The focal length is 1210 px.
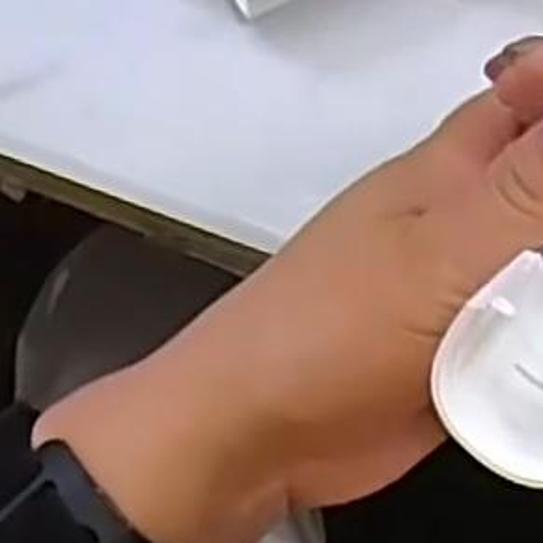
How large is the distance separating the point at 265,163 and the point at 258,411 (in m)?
0.12

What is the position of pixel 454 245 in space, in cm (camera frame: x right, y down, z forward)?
(3.9, -0.6, 25.4)

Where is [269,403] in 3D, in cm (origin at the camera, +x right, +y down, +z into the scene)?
(0.0, 2.8, 25.8)

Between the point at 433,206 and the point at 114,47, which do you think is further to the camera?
the point at 114,47

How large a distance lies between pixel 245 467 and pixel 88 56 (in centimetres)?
15.8

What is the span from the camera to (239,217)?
35.3 cm

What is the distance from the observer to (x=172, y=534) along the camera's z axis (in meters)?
0.27

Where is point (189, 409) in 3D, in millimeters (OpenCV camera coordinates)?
(-17, 29, 263)

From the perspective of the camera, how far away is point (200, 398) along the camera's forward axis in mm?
263

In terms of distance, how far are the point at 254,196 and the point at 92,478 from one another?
11.5 cm

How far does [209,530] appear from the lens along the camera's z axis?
27.9 centimetres

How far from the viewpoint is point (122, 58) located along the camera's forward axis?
370 mm

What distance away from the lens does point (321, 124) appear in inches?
14.24

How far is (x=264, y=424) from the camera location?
260 millimetres

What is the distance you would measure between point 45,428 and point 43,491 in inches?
0.68

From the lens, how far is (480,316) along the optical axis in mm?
210

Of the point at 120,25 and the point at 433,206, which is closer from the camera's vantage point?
the point at 433,206

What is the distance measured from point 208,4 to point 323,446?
0.17m

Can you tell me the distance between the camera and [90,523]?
264mm

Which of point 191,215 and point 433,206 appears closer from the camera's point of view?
point 433,206
